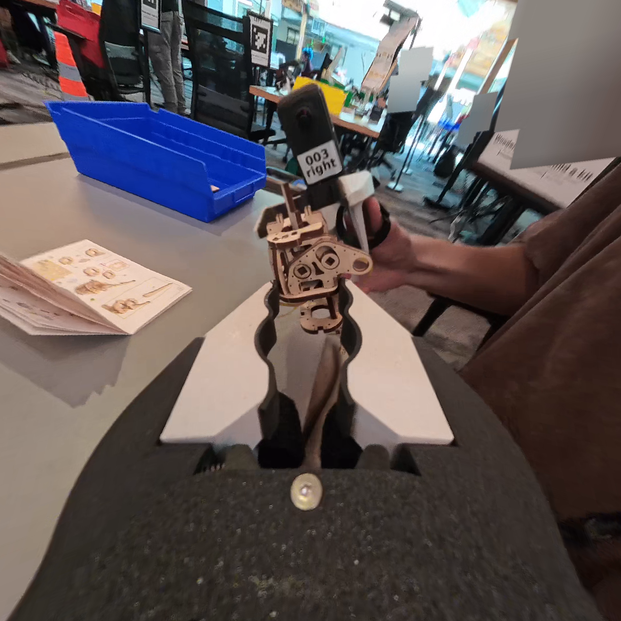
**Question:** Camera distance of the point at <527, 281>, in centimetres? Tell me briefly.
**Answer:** From the lens, the point at <527, 281> is about 31.3 centimetres away.

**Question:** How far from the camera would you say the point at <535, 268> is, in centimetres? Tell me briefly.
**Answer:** Measured from the camera, the point at <535, 268> is 31.2 centimetres away.

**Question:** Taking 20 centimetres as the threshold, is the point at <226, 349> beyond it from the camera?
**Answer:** No

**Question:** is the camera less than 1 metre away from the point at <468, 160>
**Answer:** Yes

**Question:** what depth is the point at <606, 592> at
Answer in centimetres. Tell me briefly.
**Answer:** Measured from the camera, the point at <606, 592> is 14.8 centimetres away.

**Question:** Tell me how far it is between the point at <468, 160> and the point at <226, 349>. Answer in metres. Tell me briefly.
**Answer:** From the point at <468, 160> to the point at <226, 349> it is 0.630 metres.

